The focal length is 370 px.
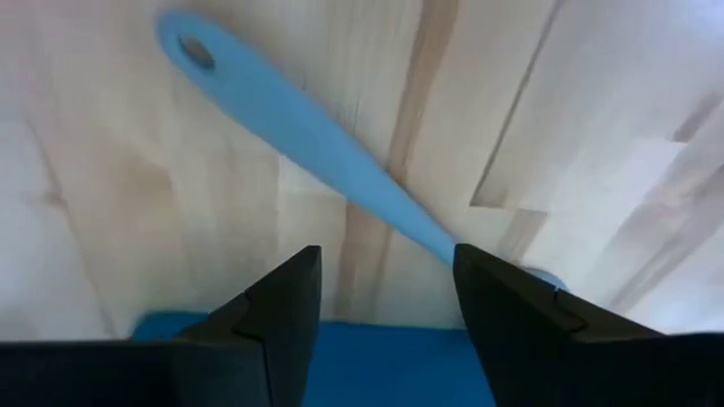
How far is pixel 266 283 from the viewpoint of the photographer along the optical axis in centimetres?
7.9

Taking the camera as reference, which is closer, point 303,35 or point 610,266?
point 303,35

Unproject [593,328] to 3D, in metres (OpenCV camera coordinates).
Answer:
(0.039, 0.021, 0.061)

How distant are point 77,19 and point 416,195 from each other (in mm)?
136

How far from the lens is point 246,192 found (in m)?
0.159

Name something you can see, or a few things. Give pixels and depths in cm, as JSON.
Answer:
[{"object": "pale-blue spoon", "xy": [306, 126], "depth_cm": 13.9}]

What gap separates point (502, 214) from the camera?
17.8 centimetres

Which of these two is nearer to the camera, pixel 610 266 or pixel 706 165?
pixel 706 165

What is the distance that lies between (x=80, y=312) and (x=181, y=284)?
6.4cm

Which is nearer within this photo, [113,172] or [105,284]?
[113,172]

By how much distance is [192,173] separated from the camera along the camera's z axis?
15.1 cm

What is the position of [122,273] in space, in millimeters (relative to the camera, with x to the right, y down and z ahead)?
(-120, 36, 185)

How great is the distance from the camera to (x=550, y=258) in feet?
0.663

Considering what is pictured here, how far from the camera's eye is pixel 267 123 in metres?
0.137

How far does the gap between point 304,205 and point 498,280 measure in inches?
4.01

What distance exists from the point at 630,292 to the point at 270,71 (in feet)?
0.816

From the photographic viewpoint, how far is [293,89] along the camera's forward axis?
13.0cm

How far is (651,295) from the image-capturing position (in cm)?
23.4
